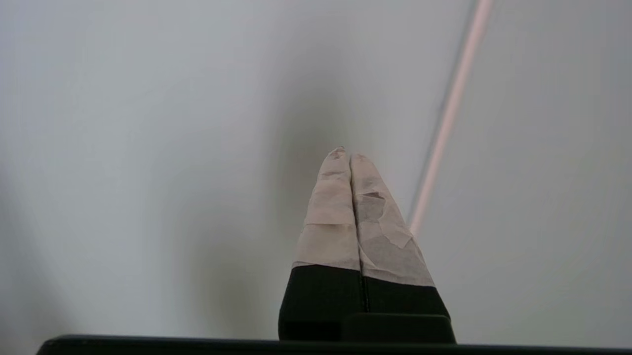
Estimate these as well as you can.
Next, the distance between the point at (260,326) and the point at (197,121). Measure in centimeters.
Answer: 33.2 centimeters
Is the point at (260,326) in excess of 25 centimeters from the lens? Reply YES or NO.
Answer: YES
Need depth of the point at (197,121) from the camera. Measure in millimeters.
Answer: 318 millimeters
